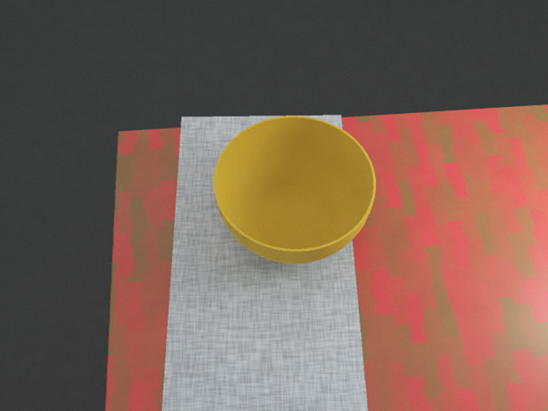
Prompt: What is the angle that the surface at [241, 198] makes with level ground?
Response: 48°

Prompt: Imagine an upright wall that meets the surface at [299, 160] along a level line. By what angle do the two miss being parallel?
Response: 39°

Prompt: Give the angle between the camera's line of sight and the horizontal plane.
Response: 59°

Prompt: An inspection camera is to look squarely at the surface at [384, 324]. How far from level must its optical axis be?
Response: 90°

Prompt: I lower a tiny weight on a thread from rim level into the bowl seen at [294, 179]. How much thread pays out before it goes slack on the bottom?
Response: 11.0cm

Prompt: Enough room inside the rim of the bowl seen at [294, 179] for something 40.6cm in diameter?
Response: no

